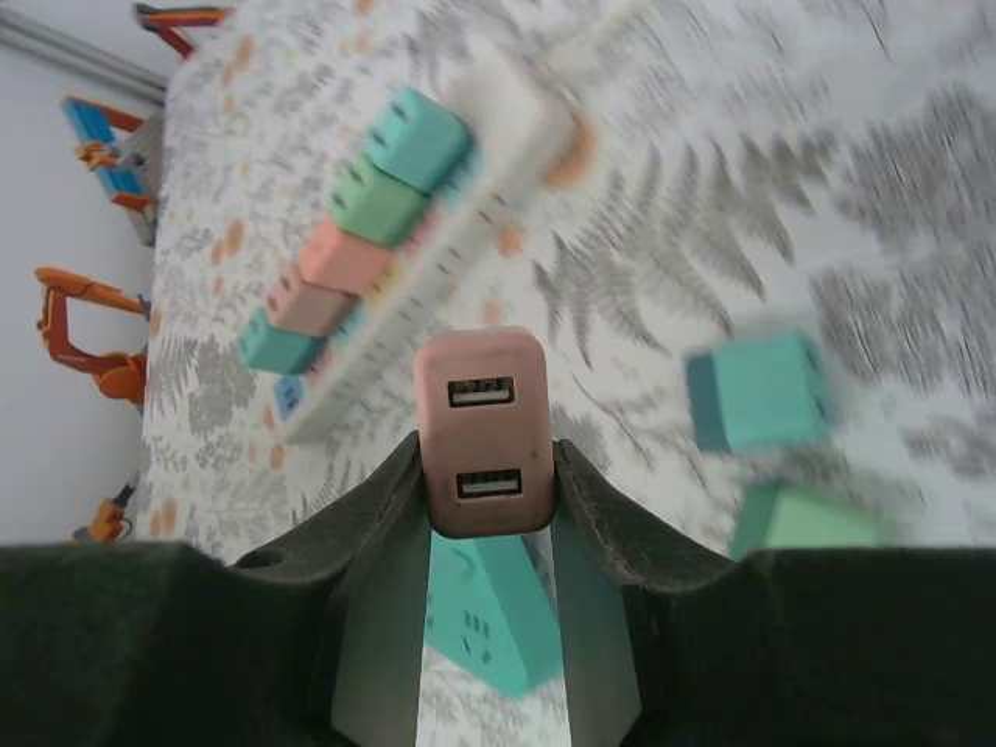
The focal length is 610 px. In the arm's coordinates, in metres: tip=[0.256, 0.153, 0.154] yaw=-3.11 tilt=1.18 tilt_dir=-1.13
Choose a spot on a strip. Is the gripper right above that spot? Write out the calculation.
Strip: pixel (517, 128)
Going straight down, the gripper lands at: (742, 455)
Error right in the picture ~ -0.093 m
Error up in the picture ~ 0.168 m
Picture right, in the arm's axes = (cos(yaw), sin(yaw)) = (cos(-3.11), sin(-3.11)) = (-1.000, -0.032)
Picture up, in the arm's axes = (-sin(yaw), cos(yaw)) = (0.032, -1.000)
Move = error right * picture right + error up * picture up = -0.093 * (-1.000, -0.032) + 0.168 * (0.032, -1.000) = (0.098, -0.165) m
New position = tip + move = (0.256, 0.153) + (0.098, -0.165) = (0.354, -0.012) m
Length of the move = sqrt(0.098**2 + (-0.165)**2) = 0.192 m
Lined up (within 0.02 m)? 0.192 >= 0.02, so no
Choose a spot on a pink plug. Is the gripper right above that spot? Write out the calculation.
Pink plug: pixel (483, 411)
Going straight down, the gripper lands at: (742, 455)
Error right in the picture ~ 0.024 m (measured parallel to the ground, though from here the point appears left of the landing spot)
Error up in the picture ~ 0.006 m
Picture right, in the arm's axes = (cos(yaw), sin(yaw)) = (cos(-3.11), sin(-3.11)) = (-1.000, -0.032)
Picture up, in the arm's axes = (-sin(yaw), cos(yaw)) = (0.032, -1.000)
Move = error right * picture right + error up * picture up = 0.024 * (-1.000, -0.032) + 0.006 * (0.032, -1.000) = (-0.024, -0.007) m
New position = tip + move = (0.256, 0.153) + (-0.024, -0.007) = (0.232, 0.146) m
Length of the move = sqrt((-0.024)**2 + (-0.007)**2) = 0.025 m
Lined up (within 0.02 m)? 0.025 >= 0.02, so no
